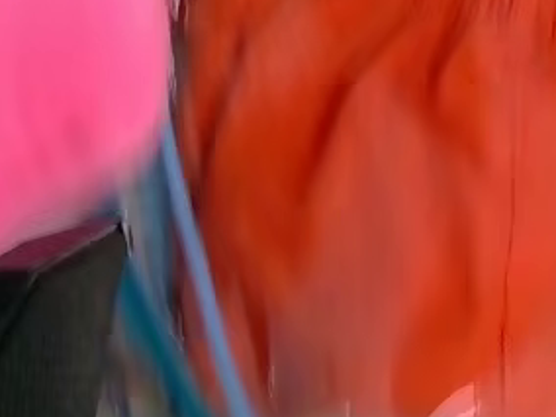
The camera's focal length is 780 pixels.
**What's the camera depth reading for the spot at pixel <547, 353>? Reply in plain English.**
The camera is 21.1 cm from the spot at pixel <547, 353>.

**How distant is the spot at pixel <300, 357> from the spot at pixel <408, 398>? Reply in plain English.**
The distance is about 3.0 cm.

**Judging by depth only, is the spot at pixel <355, 63> nearer to the viewer than the spot at pixel <300, 357>? Yes or no?**
no

**What's the depth to the spot at pixel <388, 128>? Reply in plain English.**
It's 22.5 cm away.

**Along the viewing direction, how far away is the spot at pixel <251, 73>? Reply in plain English.**
Approximately 22.2 cm.

**Please estimate how far the spot at pixel <355, 63> lies from the spot at pixel <251, 73>. Reply in plain English.**
roughly 3.4 cm

